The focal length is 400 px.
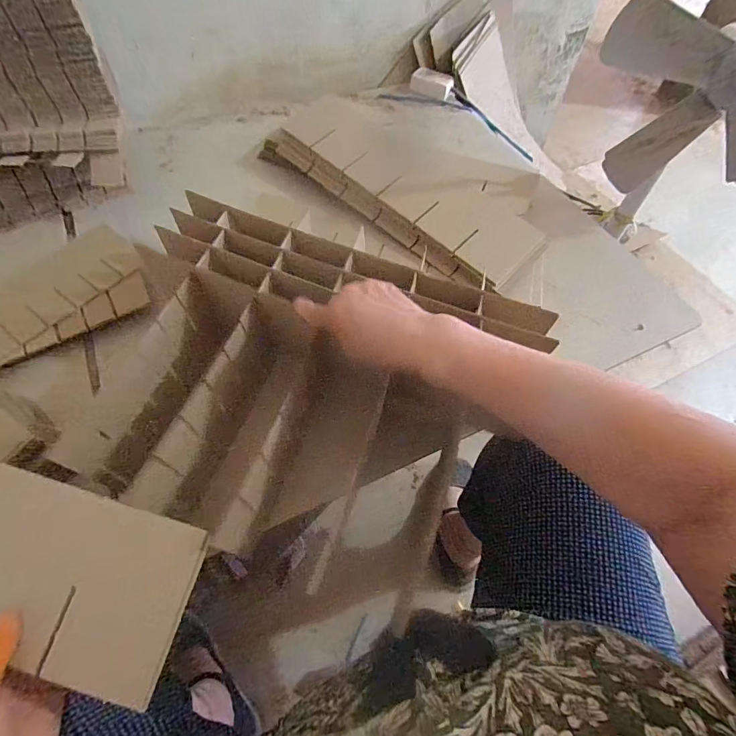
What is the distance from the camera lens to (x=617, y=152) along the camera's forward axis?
0.67 m

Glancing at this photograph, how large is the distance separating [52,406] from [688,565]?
605 mm

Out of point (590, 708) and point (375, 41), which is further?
point (375, 41)

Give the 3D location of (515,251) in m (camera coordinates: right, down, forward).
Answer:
(0.215, -0.169, 0.575)

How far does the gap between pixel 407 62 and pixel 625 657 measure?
104.8 cm

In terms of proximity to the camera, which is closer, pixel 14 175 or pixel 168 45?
pixel 14 175

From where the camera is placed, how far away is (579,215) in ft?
2.15

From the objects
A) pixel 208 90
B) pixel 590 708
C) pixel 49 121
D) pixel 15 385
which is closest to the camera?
pixel 590 708

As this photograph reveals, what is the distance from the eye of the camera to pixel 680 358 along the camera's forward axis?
99.8 centimetres

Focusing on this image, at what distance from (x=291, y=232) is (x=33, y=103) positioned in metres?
0.44

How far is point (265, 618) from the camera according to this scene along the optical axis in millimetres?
693

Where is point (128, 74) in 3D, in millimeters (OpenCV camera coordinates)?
(-411, -505, 680)

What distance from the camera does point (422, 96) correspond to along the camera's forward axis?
870 millimetres

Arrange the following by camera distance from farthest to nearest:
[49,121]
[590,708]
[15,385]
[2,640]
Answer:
[49,121] → [15,385] → [2,640] → [590,708]

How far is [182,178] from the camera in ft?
2.22

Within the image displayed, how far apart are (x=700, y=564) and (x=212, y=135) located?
937mm

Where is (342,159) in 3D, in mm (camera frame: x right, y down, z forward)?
(-41, -344, 651)

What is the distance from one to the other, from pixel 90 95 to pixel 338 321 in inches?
22.46

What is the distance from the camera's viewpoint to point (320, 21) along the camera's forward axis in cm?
75.6

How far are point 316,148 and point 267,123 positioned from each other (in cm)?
21.4

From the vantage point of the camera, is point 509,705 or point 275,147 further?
point 275,147

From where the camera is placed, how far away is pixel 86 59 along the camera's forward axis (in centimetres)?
54.4

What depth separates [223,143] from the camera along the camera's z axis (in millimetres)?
760
